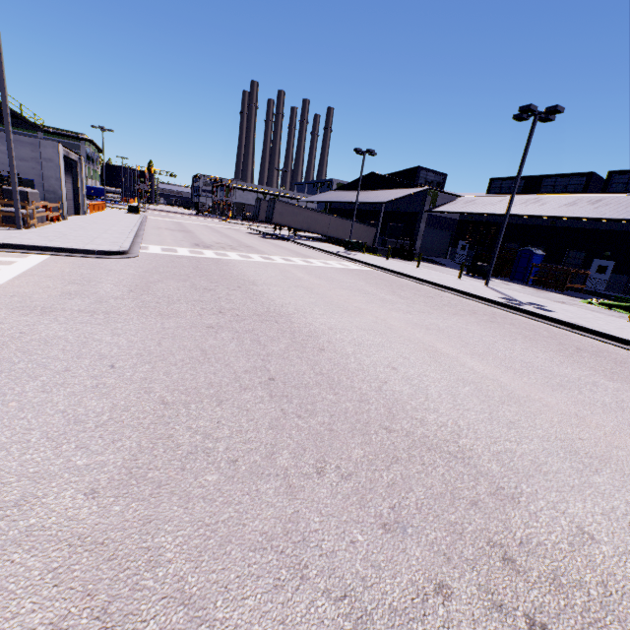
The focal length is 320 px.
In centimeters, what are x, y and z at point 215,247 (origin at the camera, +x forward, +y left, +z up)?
(2142, 679, 459)

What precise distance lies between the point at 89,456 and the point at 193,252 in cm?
1608

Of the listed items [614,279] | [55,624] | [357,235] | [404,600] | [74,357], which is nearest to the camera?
[55,624]

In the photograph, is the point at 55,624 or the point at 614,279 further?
the point at 614,279

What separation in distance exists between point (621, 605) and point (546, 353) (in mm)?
7534

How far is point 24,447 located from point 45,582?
160cm

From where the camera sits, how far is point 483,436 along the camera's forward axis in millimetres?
4500

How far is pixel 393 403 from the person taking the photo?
504 cm

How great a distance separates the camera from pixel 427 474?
3.61 metres

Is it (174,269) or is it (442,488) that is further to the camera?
(174,269)

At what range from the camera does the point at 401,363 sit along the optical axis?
662cm

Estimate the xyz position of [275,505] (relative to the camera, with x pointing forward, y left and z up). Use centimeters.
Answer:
(294, 37, -178)

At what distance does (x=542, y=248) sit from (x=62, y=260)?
37696 millimetres

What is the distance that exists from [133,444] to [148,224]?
3341cm

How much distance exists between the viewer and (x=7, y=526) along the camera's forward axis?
244cm

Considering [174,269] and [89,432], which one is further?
[174,269]

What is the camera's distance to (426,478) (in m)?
3.55

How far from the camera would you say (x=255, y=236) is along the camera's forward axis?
1463 inches

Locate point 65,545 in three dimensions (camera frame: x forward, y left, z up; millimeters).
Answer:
(2359, 1869, -1729)

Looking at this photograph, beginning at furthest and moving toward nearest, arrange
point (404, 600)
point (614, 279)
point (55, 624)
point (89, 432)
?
point (614, 279)
point (89, 432)
point (404, 600)
point (55, 624)

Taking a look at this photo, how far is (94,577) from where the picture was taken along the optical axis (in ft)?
7.20

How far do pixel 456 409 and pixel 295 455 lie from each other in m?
2.92

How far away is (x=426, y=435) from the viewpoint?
14.2 feet
